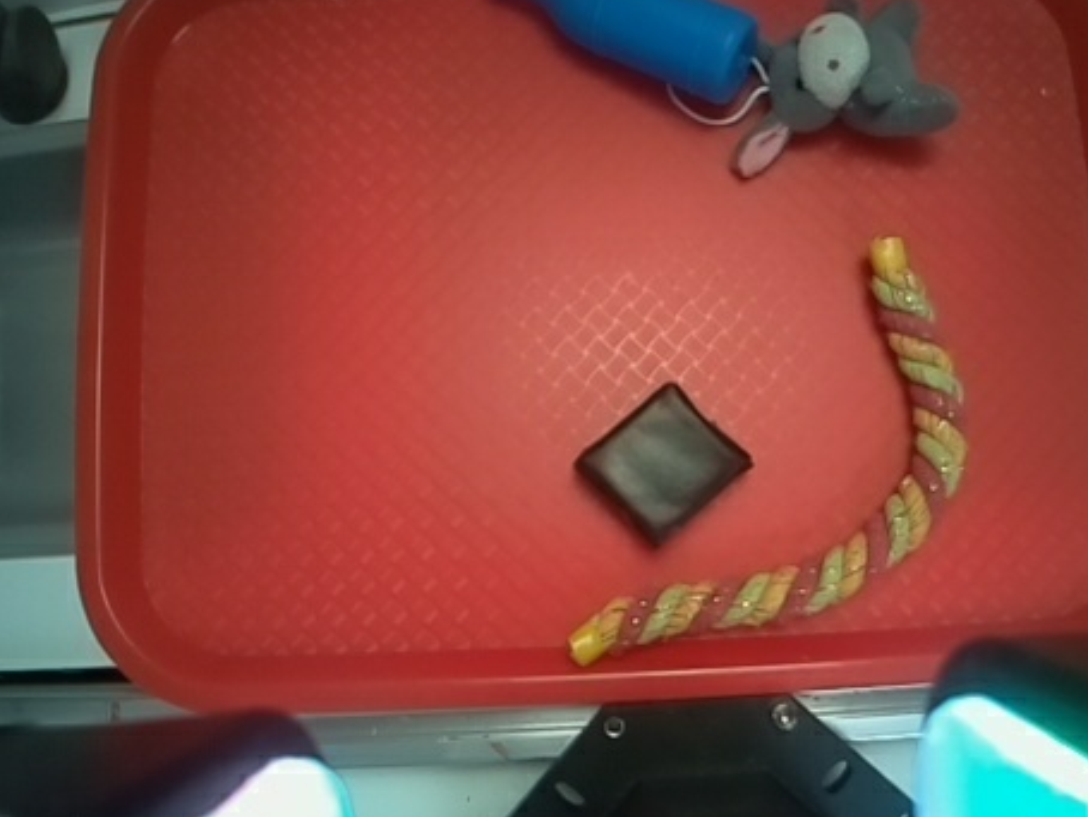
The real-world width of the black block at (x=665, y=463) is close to 4.1 cm.
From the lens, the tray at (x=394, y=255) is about 28.9 cm away.
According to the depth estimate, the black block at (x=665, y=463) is 26.5 cm from the camera.
